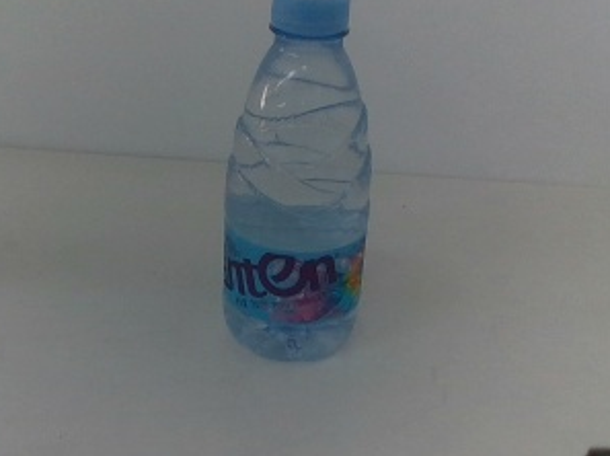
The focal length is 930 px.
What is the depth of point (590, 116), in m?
0.60
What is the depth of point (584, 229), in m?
0.58
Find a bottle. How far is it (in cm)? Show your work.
Position in the image: (302, 161)
Opposite edges: (229, 167), (370, 175)
Size in the image = sqrt((370 - 229)**2 + (175 - 167)**2) = 141 px
True size ~ 6.2 cm
Distance = focal length * true size / size in the image = 930 * 6.2 / 141 = 40.9 cm
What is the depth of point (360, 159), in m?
0.40
